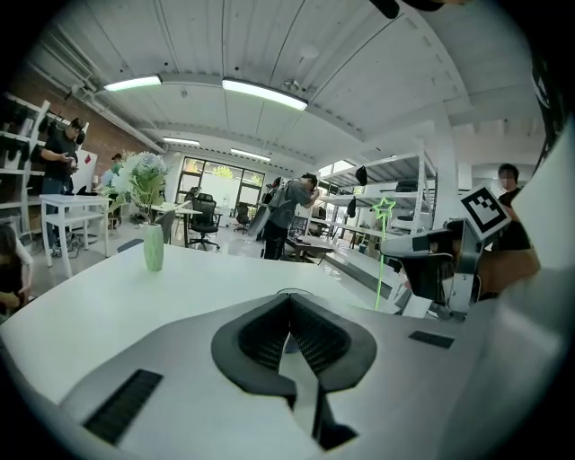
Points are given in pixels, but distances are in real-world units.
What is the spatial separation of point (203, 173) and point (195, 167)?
46.7cm

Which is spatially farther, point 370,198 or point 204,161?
point 204,161

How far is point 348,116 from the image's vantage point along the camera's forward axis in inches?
84.25

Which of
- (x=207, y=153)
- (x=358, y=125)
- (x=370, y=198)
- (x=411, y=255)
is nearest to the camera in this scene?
(x=411, y=255)

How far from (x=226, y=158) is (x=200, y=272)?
5698 mm

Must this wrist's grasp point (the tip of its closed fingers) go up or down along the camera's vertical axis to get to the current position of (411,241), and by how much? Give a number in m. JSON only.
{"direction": "up", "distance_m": 0.035}

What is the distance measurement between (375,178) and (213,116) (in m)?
4.177

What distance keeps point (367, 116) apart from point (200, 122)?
14.269 feet

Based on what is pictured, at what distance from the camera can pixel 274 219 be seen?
176.7 cm

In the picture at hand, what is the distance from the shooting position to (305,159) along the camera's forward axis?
4.621 metres

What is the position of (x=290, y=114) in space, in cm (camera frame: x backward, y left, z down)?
(-251.4, -4.1, -255.0)

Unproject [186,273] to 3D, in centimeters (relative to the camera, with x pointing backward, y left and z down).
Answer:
(-37.4, 33.5, 14.7)

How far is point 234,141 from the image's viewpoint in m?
3.741

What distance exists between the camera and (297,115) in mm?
2509

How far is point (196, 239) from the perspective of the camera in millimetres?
2739

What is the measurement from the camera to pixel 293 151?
4.424 m

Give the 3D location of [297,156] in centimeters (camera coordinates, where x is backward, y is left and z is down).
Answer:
(-452.2, -32.2, -257.3)

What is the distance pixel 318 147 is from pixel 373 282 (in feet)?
12.940

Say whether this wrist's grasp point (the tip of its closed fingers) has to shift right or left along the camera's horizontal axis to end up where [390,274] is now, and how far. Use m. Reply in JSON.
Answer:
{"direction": "right", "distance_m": 1.202}

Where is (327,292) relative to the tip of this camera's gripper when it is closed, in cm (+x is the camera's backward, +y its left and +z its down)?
(-36.3, -13.7, 18.5)

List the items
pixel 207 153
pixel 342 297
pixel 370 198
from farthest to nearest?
1. pixel 207 153
2. pixel 370 198
3. pixel 342 297

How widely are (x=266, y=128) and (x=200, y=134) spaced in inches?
84.16

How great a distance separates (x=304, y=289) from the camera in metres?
0.466

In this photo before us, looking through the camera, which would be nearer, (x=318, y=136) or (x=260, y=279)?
(x=260, y=279)

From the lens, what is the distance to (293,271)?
0.612 m

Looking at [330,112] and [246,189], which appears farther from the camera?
[246,189]

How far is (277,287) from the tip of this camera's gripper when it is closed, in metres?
0.369
